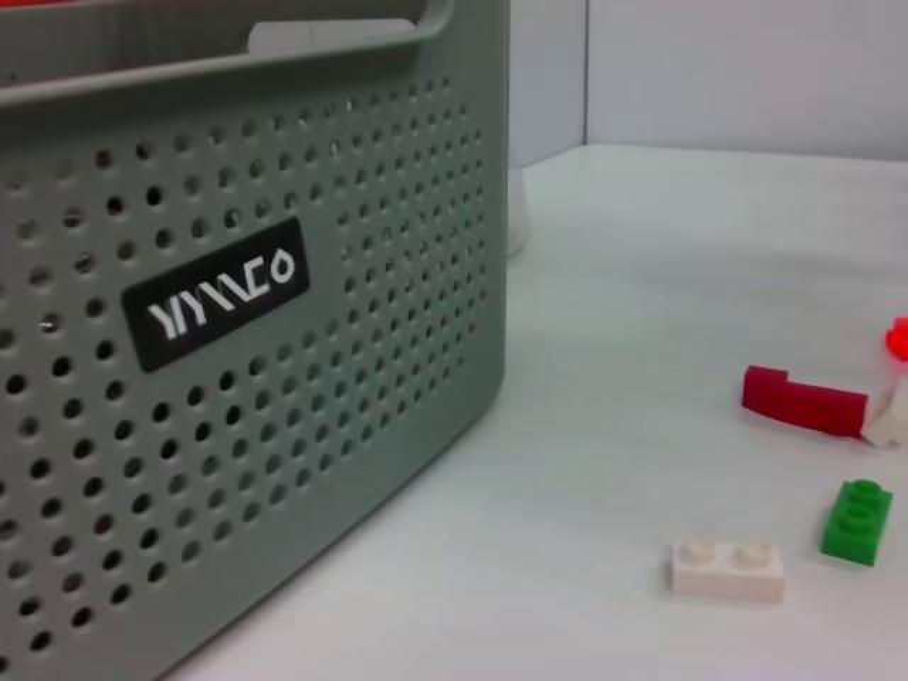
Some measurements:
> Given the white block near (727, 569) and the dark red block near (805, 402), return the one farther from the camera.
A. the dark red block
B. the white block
A
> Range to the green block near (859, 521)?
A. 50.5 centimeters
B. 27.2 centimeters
B
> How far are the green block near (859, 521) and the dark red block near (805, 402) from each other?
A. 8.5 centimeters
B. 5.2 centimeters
A
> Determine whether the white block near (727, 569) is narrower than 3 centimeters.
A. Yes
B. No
A
